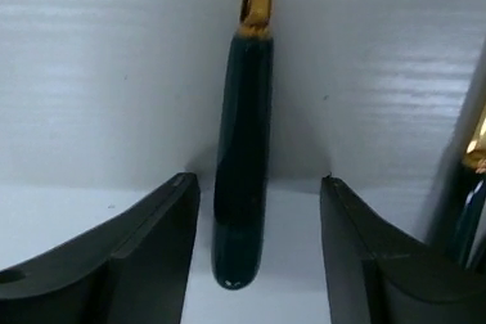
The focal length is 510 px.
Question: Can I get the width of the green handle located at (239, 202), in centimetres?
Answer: ~1.3cm

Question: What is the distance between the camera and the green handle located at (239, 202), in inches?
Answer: ~5.5in

